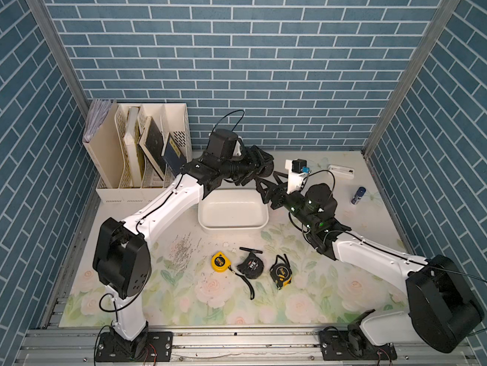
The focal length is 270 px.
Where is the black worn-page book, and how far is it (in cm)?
(150, 143), 100.4 cm
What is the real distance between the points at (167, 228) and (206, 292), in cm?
39.9
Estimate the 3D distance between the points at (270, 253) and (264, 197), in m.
0.279
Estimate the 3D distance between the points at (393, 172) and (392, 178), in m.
0.024
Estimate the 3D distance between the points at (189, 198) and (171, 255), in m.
0.436
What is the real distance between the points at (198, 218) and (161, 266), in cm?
19.5
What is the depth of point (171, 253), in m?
0.930
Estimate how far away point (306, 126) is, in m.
1.172
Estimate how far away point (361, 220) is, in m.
1.022
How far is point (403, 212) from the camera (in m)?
1.037
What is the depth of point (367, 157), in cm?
128.5
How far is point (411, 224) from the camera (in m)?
0.994
